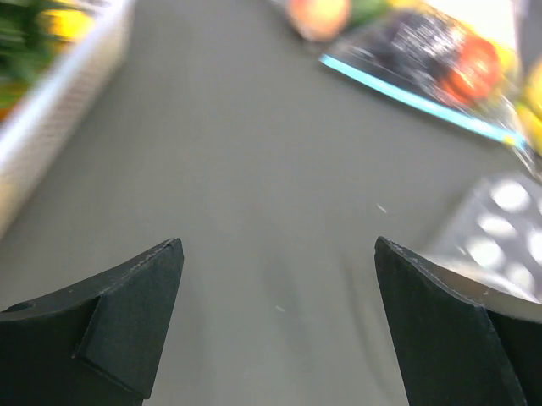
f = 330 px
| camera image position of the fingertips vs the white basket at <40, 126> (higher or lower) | Lower |
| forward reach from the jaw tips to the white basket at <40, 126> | 4.1 inches |
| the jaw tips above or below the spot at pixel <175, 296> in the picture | Above |
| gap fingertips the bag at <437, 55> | 14.3 inches |
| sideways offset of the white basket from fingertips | Left by 6.5 inches |
